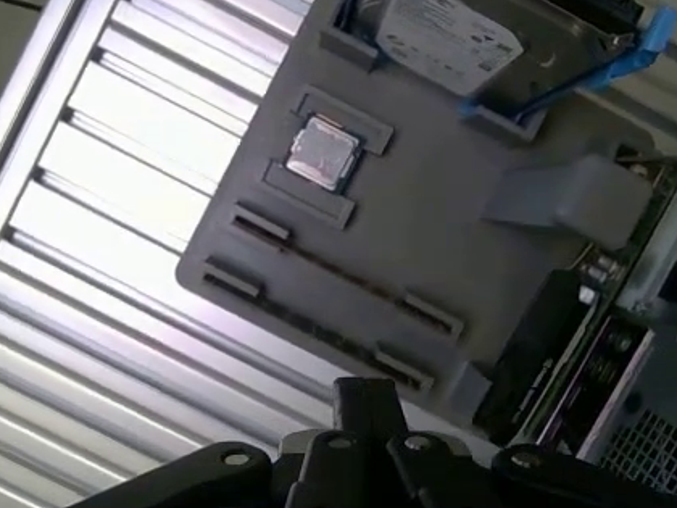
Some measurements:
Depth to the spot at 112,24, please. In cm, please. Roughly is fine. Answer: 36 cm
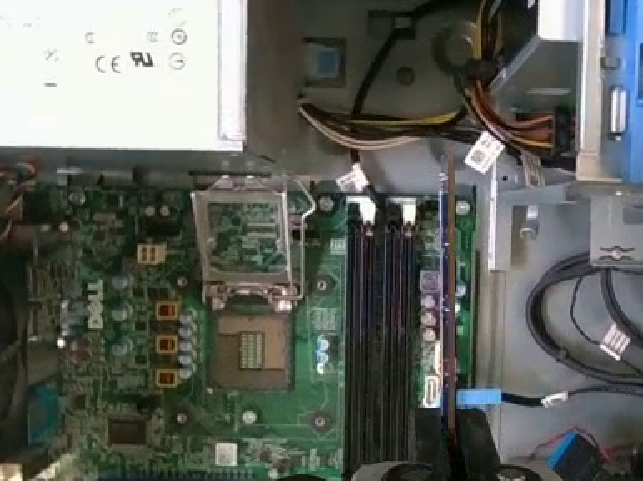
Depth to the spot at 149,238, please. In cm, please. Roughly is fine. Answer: 36 cm
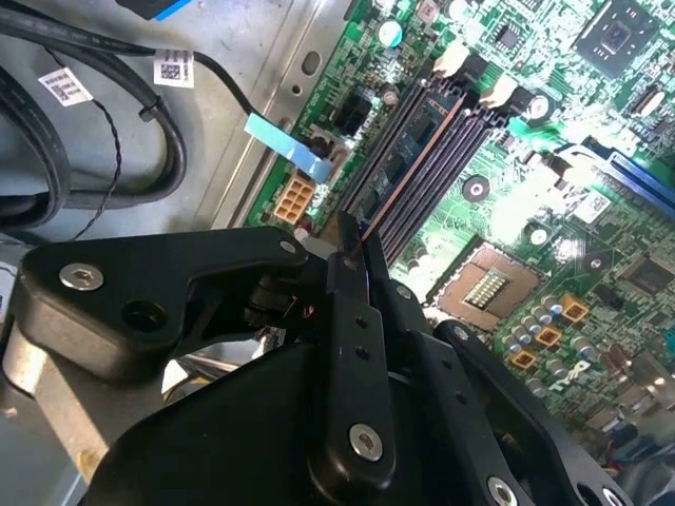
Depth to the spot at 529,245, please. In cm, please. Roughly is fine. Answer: 19 cm
